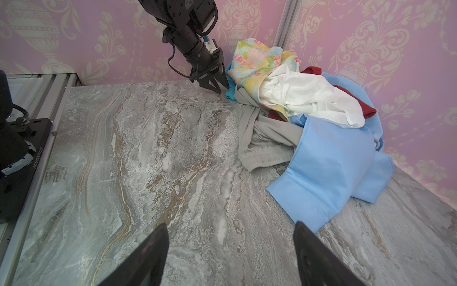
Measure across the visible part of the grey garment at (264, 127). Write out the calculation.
Actual size ~ 12.5 cm
Edge pixels: (239, 129), (297, 125)
Apparent size = sqrt((297 - 239)**2 + (129 - 125)**2) = 58 px
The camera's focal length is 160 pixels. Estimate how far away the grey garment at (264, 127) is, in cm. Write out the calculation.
Depth = focal length * actual size / apparent size = 160 * 12.5 / 58 = 34.5 cm
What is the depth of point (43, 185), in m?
0.24
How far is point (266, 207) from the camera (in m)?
0.28
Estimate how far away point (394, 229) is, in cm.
28.6
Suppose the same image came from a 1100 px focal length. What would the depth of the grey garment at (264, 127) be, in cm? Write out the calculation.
Depth = focal length * actual size / apparent size = 1100 * 12.5 / 58 = 237.1 cm
